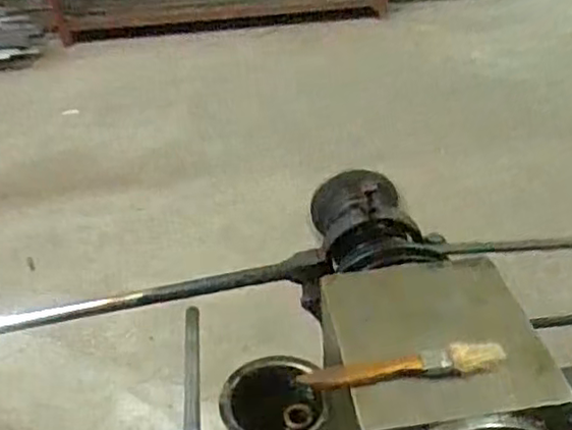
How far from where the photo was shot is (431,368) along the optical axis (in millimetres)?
496

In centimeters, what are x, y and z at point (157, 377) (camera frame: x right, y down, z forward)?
(-37.8, 47.8, 202.2)

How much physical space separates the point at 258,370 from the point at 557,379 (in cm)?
44.1

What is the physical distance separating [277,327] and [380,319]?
4.840ft

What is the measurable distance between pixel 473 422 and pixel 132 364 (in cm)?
171.2

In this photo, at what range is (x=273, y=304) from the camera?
2.046m

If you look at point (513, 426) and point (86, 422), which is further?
point (86, 422)

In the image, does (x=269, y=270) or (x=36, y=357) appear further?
(x=36, y=357)

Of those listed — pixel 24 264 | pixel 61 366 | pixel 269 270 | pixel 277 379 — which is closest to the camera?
pixel 269 270

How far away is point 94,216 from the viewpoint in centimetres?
274.5

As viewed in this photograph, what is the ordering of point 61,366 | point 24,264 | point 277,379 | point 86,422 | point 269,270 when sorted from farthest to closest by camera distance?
point 24,264
point 61,366
point 86,422
point 277,379
point 269,270

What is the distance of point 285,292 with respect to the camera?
2.014 metres

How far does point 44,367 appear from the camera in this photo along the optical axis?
204.8 cm

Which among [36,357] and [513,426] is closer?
[513,426]

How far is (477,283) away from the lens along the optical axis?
569 mm

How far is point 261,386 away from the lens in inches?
33.12

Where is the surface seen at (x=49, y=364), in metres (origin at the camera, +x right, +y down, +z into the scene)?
(-0.705, 0.445, 2.056)

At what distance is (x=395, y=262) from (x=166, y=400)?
51.49 inches

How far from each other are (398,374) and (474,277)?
12.3 cm

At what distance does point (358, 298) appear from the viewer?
1.956 feet

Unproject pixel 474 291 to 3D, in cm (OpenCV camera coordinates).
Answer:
(15.8, 6.5, 56.8)

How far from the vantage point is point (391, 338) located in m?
0.586

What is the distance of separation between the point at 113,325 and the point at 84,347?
0.108 meters
